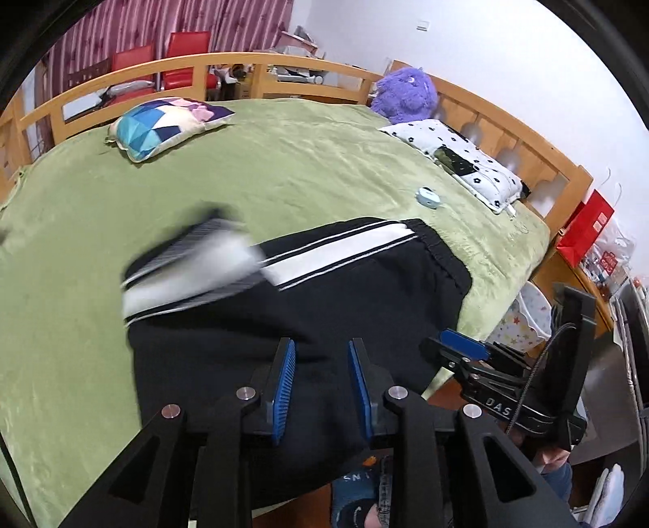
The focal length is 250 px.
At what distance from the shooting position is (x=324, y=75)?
5.494 ft

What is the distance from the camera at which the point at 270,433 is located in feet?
0.202

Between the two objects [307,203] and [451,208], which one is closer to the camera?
[307,203]

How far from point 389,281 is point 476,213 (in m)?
0.533

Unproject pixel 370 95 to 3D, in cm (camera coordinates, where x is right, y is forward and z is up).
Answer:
(29.5, 118.1, 113.6)

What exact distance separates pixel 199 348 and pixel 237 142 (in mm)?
607

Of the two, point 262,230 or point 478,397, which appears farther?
point 262,230

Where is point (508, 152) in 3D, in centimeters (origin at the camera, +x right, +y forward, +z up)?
(91.9, 84.4, 64.2)

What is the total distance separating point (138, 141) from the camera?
42.1 cm

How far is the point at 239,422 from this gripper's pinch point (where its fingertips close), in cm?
7.3

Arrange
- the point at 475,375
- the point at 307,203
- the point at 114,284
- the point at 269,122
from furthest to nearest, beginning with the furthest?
1. the point at 269,122
2. the point at 307,203
3. the point at 114,284
4. the point at 475,375

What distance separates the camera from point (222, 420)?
61 millimetres

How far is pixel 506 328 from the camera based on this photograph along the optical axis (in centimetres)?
64.5

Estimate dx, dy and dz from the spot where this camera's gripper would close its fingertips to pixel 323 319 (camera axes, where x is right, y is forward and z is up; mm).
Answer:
(3, 164, -8)

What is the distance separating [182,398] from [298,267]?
0.210 meters

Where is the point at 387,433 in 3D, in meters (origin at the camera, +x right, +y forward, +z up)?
(0.020, 0.063, -0.044)

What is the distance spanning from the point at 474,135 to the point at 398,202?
949 millimetres

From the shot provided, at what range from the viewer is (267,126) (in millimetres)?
702

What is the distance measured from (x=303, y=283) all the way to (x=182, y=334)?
0.162 metres

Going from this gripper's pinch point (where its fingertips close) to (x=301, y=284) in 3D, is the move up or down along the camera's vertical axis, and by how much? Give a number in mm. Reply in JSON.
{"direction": "up", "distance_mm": 33}

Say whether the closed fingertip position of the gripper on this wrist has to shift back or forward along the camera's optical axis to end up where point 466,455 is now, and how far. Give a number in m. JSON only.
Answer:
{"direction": "back", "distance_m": 0.082}

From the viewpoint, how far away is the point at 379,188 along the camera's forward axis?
567 mm

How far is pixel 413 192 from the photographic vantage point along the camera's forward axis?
1.983 feet

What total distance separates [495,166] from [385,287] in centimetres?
102.0

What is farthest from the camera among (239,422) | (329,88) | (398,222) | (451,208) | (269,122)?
(329,88)

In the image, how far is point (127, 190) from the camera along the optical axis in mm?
385

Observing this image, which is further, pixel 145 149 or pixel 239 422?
pixel 145 149
